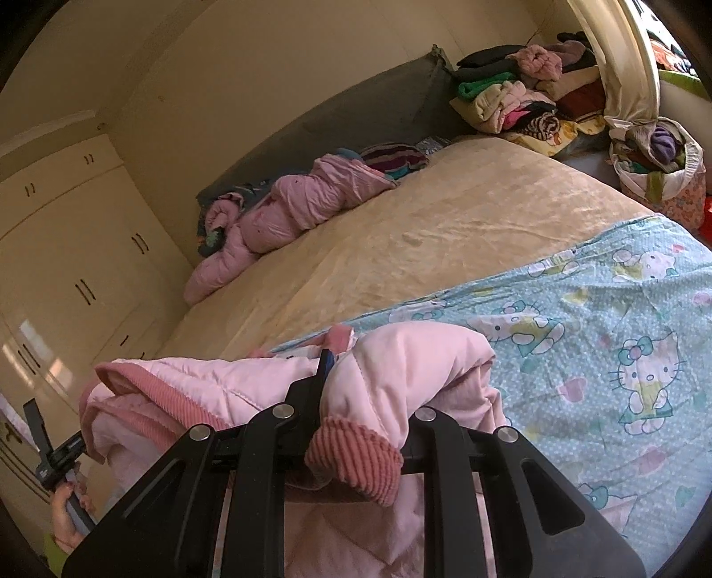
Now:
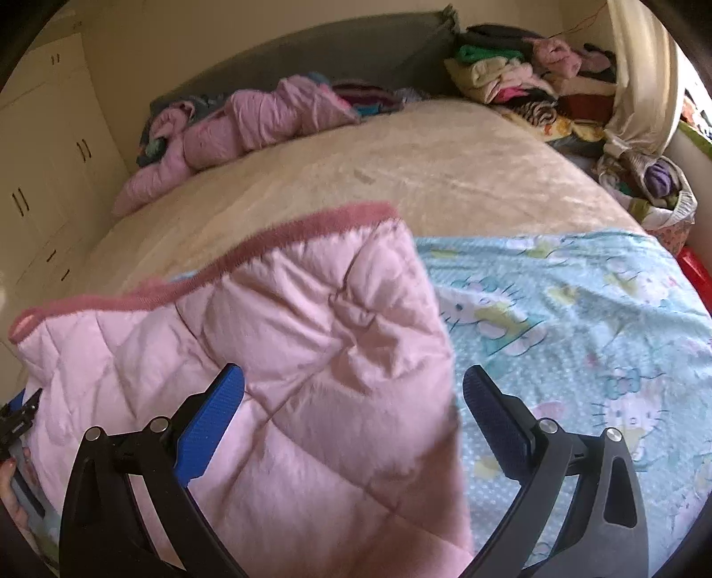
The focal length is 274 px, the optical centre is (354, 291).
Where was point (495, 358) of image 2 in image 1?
[528, 358]
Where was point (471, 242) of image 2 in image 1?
[502, 277]
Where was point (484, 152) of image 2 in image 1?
[504, 189]
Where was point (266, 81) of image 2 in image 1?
[301, 160]
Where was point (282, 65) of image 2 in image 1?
[312, 141]
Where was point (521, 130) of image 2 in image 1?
[532, 153]
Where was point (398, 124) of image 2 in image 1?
[428, 180]
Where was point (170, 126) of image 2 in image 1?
[224, 217]
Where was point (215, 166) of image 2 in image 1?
[277, 249]
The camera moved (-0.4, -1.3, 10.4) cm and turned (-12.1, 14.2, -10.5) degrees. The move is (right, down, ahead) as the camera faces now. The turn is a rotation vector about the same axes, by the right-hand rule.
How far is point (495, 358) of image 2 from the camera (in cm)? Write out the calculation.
Match in image 1: (528, 358)
Lens distortion: too large to triangulate
Depth by eye ≈ 20.3 cm
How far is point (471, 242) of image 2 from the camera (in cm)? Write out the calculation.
Match in image 1: (502, 277)
Lens distortion: too large to triangulate
Depth by eye ≈ 30.0 cm
